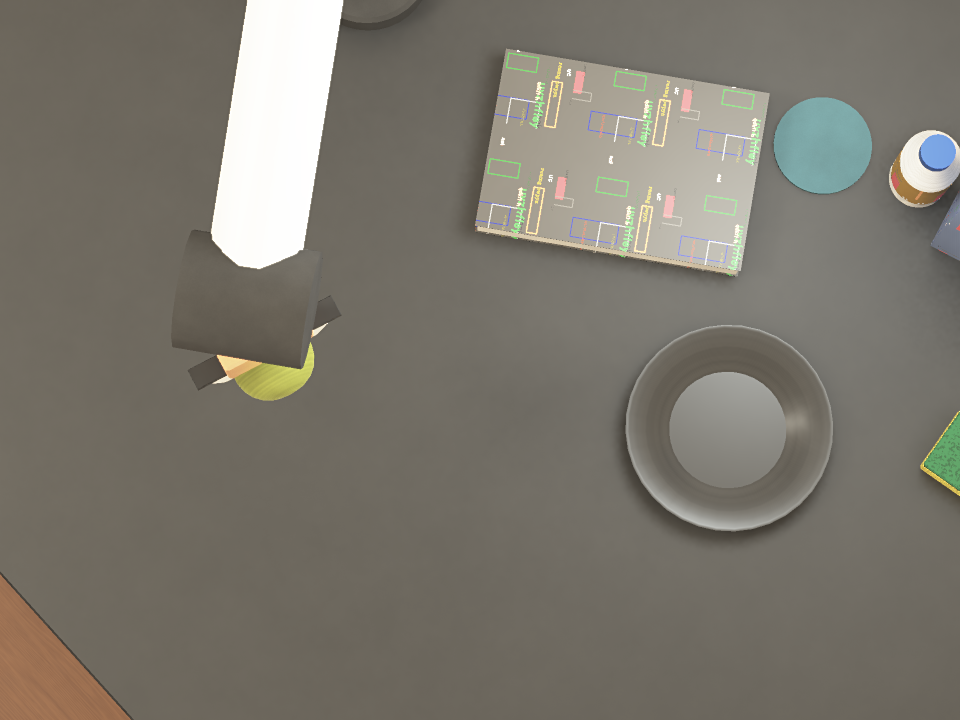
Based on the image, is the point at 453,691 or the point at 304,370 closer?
the point at 304,370

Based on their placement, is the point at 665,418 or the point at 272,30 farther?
the point at 665,418

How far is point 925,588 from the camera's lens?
272.3 cm

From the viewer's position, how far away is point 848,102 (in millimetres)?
2781

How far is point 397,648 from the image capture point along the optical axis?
2.715 m

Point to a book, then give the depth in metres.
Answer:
(622, 162), 2.741 metres

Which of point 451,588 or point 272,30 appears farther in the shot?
point 451,588

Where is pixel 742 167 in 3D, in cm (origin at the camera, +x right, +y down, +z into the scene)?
(23.1, -16.9, 274.1)

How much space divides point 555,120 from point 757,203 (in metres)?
0.195

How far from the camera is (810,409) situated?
107.47 inches

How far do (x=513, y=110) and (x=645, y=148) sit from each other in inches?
4.76

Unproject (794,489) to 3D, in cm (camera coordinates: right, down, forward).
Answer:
(27.4, 11.3, 271.8)

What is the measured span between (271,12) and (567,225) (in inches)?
24.54

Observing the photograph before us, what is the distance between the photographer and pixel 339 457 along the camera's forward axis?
107.78 inches

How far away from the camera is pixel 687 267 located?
2.760 metres

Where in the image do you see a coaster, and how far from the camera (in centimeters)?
(822,145), 277.2 centimeters

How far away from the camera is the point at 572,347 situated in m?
2.751

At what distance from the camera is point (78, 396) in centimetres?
274.4

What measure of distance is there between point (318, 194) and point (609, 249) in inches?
10.37
